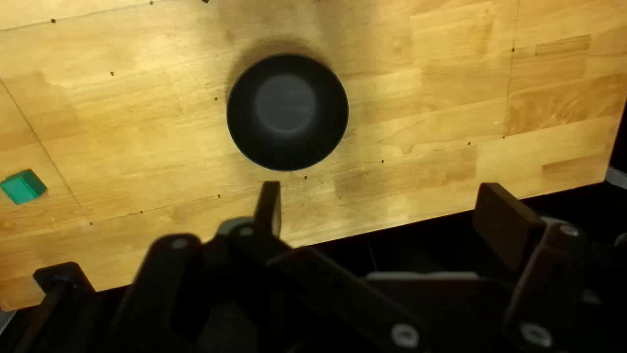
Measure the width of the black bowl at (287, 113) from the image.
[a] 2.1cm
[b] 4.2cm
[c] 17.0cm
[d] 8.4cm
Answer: c
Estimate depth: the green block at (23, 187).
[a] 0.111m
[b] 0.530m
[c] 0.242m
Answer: b
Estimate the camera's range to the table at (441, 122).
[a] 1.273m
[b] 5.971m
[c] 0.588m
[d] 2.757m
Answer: c
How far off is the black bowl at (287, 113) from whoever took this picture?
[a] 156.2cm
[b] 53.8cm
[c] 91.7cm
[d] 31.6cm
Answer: b
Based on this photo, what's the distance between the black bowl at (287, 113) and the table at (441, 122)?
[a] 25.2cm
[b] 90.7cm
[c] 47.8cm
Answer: a
